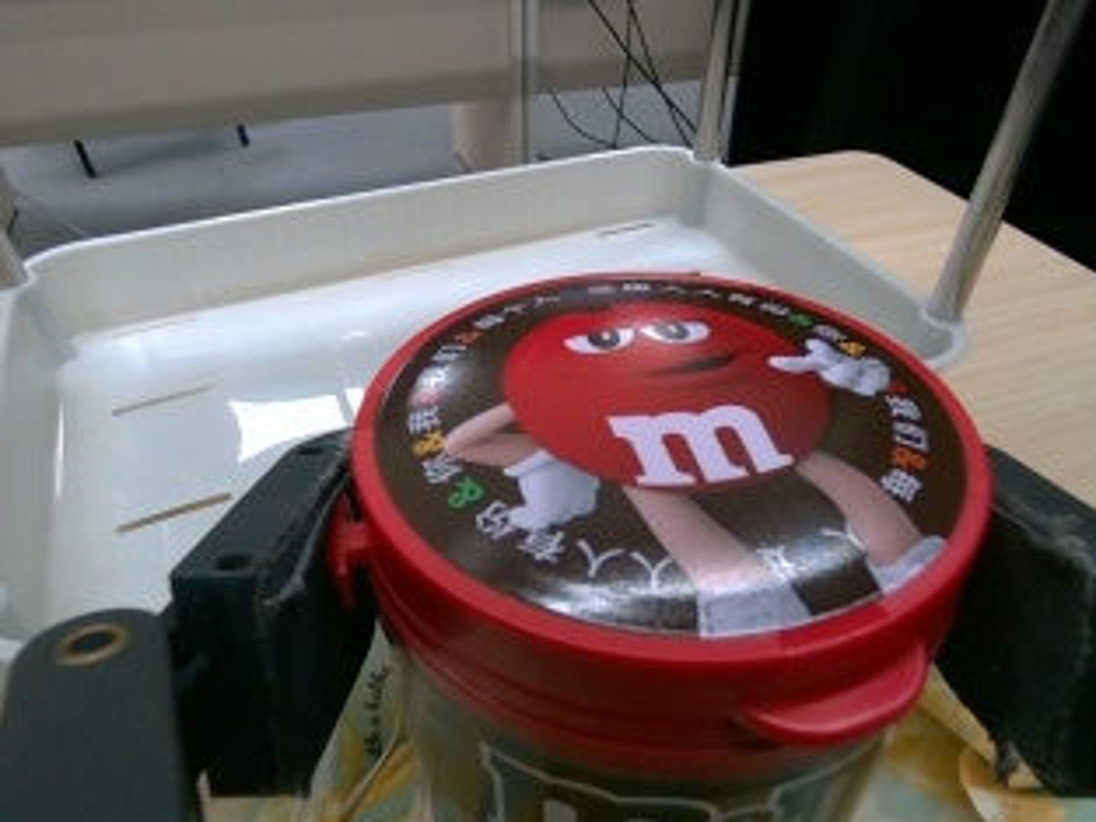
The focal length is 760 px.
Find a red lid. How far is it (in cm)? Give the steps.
Position in the image: (670, 466)
Endpoints: (365, 510), (985, 510)
Apparent size = 985 - 365 = 620 px
Real size ~ 5.8 cm
Depth = focal length * real size / apparent size = 760 * 5.8 / 620 = 7.1 cm
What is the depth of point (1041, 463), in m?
0.33
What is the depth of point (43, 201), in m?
1.84
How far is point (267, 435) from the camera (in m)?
0.28
